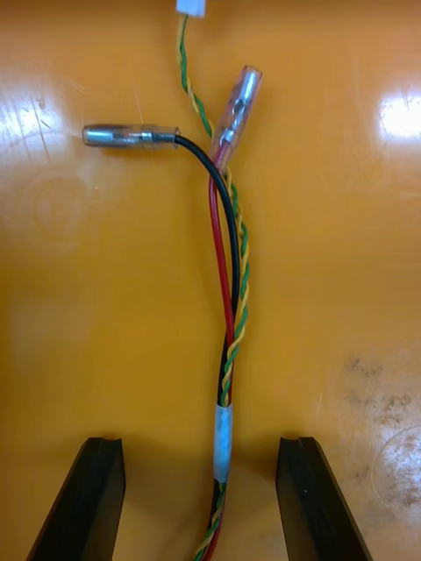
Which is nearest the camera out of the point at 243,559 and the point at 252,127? The point at 252,127
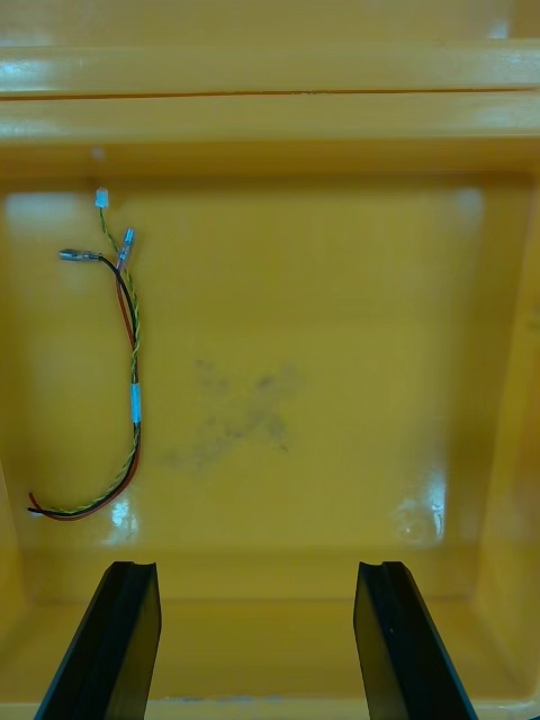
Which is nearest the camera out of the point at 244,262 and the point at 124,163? The point at 124,163
